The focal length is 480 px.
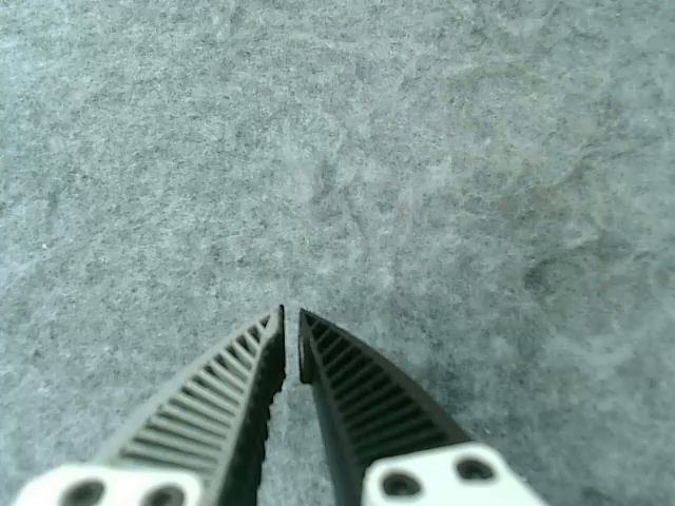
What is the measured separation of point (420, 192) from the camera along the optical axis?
0.172 meters

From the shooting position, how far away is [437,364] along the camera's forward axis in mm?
156

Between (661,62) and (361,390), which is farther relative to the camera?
(661,62)

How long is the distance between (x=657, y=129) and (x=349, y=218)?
11.1 centimetres

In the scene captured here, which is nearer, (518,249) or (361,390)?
(361,390)

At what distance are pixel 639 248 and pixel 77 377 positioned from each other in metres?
0.197

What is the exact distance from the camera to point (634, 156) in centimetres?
16.8

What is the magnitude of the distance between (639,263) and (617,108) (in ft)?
0.192

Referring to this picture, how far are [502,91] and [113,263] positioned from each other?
16.0 cm

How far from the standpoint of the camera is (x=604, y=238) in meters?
0.159

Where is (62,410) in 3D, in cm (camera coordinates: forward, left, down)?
(16.6, 9.5, 5.3)

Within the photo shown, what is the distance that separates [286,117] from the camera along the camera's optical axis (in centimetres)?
18.5

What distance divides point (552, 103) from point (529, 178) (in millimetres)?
31

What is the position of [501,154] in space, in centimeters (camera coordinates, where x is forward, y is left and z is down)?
(17.2, -5.9, -3.7)

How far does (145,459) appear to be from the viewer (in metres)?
0.082

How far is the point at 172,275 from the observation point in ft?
0.575

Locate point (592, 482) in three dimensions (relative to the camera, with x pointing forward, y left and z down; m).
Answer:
(0.141, -0.075, 0.066)

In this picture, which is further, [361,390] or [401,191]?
[401,191]

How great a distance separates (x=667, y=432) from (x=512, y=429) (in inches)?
1.78

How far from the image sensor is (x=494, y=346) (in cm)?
15.4

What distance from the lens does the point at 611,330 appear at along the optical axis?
151mm
